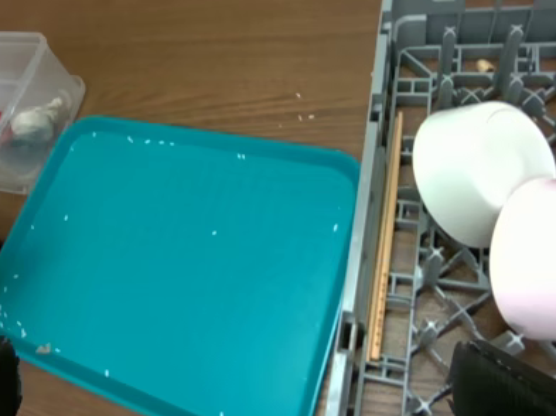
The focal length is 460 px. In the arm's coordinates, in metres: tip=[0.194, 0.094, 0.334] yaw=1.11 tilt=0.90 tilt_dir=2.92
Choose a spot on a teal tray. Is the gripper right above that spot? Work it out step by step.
Teal tray: pixel (164, 279)
Going straight down, the gripper lands at: (340, 394)
Offset right in the image ≈ -0.184 m
Offset up in the image ≈ 0.115 m
Image right, in the arm's axes = (cos(yaw), sin(yaw)) = (cos(1.11), sin(1.11)) = (0.445, 0.896)
Image up, in the arm's axes = (-sin(yaw), cos(yaw)) = (-0.896, 0.445)
Move = offset right × image right + offset up × image up = -0.184 × (0.445, 0.896) + 0.115 × (-0.896, 0.445) = (-0.185, -0.114) m
New position = tip + move = (0.194, 0.094) + (-0.185, -0.114) = (0.009, -0.020) m
Length of the move = √((-0.185)² + (-0.114)²) = 0.217 m
Lined up (within 0.02 m)? 0.217 ≥ 0.02, so no
